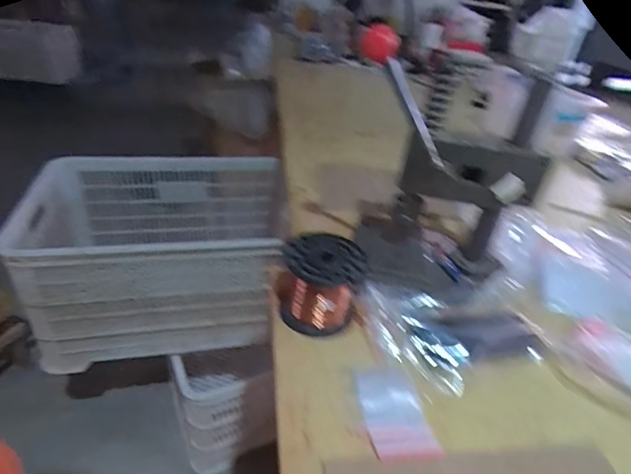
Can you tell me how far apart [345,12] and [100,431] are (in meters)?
2.147

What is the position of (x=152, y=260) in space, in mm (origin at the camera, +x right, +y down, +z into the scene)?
(-302, 43, 773)

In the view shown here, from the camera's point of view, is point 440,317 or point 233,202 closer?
point 440,317

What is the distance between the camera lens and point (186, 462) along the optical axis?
42.36 inches

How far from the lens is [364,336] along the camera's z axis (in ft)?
1.635

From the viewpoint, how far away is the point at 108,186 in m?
1.049

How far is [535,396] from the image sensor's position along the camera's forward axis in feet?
1.481

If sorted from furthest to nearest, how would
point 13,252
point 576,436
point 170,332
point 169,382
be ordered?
point 169,382 > point 170,332 > point 13,252 > point 576,436

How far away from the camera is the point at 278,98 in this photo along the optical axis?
6.528ft

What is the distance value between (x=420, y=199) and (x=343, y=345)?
8.97 inches

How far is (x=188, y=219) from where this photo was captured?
1.207m

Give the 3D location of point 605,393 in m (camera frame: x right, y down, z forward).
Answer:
(0.316, 0.170, 0.454)

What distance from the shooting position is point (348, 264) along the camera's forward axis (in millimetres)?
488

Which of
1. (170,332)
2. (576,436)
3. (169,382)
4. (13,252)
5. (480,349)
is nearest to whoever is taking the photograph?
(576,436)

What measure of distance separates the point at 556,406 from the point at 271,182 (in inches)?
38.81

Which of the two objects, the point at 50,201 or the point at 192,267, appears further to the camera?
the point at 50,201

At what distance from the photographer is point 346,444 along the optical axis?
385 millimetres

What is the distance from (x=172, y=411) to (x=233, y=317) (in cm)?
46.3

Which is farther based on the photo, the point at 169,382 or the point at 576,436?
the point at 169,382

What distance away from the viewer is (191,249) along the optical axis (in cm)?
78.5

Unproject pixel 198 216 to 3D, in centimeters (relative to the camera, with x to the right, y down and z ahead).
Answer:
(-33.8, -6.0, 120.6)

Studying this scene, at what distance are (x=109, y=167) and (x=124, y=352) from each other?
44.4cm

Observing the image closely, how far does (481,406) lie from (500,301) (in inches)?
5.96
